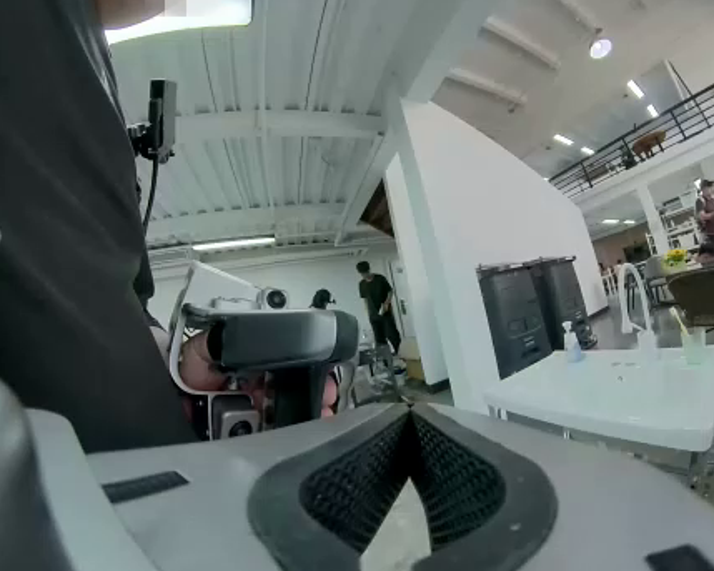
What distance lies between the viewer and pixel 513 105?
5099mm

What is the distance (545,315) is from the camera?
1.97 meters

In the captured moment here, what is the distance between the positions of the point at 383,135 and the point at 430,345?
78.08 inches

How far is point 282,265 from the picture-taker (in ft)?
15.19

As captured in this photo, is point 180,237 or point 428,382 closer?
point 428,382

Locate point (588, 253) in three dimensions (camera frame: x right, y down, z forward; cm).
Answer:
(382.0, -54.6, 310.8)

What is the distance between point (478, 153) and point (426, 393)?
9.845 ft

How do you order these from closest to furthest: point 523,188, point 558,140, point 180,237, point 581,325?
point 581,325, point 523,188, point 180,237, point 558,140

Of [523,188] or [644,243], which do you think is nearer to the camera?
[523,188]

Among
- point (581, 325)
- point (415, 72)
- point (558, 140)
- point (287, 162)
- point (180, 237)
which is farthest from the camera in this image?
point (558, 140)

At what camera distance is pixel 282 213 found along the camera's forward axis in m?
3.53

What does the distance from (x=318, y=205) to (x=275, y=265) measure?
1.56 m

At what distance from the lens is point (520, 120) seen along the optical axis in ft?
17.41

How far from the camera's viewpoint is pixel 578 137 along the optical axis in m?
5.16

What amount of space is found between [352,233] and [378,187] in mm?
1579

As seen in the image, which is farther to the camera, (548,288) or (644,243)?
(644,243)

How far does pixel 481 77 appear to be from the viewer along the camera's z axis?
435.4cm

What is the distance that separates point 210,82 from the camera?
4.685 feet

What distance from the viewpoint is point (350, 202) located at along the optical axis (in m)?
3.18

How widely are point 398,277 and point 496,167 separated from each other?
8.122 ft

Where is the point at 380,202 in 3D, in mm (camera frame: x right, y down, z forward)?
(301, -1158, 3408)

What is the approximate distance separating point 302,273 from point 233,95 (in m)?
3.26

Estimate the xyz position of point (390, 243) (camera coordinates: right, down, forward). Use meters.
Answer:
(0.613, -0.786, 4.681)
